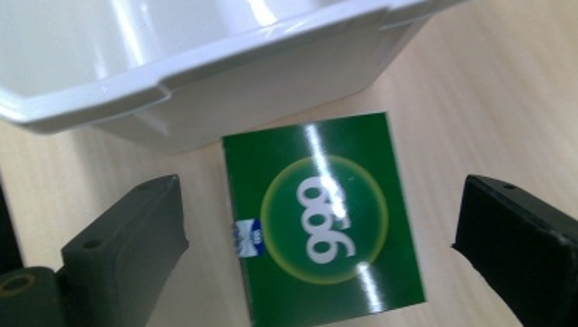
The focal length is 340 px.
[request] Is the empty white bin at (196, 55) nearer the camera than the green box at (319, 220), or is it the reverse? Format: JSON
[reply] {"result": "empty white bin"}
[request] the depth at point (440, 90) (m)? Format: JSON
[reply] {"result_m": 0.224}
[request] Find which of point (326, 84) and point (527, 53) lies farther from the camera. Format: JSON
[reply] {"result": "point (527, 53)"}
[request] Let me know how far beyond point (361, 254) point (558, 25) sits along the viewing direction. Report lengths in m. Format: JSON
[reply] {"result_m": 0.092}
[request] Depth reading at point (502, 2) (m)? Format: JSON
[reply] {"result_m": 0.234}
[request] Could you estimate how far point (372, 271) is from the camera (m)? Format: JSON
[reply] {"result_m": 0.140}
